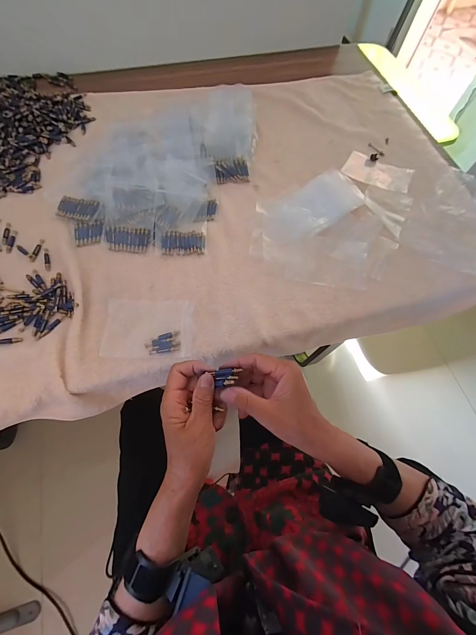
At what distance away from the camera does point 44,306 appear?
0.39m

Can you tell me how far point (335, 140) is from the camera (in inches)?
21.81

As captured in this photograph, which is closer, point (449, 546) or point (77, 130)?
point (449, 546)

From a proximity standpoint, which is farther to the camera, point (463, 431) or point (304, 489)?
point (463, 431)

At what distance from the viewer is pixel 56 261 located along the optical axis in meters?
0.42

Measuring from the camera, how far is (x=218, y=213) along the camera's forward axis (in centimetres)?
47.0

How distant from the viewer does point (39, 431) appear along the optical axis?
1018 millimetres

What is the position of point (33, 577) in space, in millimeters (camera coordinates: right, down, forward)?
(-623, 791, 858)

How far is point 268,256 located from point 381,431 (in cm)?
104.6

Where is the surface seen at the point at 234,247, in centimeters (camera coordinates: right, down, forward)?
(-0.5, -11.0, 44.5)

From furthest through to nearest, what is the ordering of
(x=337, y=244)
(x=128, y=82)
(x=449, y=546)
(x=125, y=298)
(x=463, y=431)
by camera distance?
1. (x=463, y=431)
2. (x=128, y=82)
3. (x=337, y=244)
4. (x=125, y=298)
5. (x=449, y=546)

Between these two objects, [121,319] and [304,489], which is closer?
[121,319]

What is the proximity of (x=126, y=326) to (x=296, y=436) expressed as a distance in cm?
25.7

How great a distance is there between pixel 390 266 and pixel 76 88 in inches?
29.04

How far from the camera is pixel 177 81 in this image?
679 millimetres

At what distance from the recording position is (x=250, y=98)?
0.54 m

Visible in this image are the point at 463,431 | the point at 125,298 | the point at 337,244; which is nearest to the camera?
the point at 125,298

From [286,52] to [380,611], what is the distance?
109.6 cm

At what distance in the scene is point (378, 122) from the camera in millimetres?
586

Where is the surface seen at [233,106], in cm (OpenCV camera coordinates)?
(-0.8, -39.8, 53.3)

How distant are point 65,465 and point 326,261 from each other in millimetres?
1154

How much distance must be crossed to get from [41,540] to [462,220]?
4.581ft

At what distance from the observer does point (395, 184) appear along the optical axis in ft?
1.65
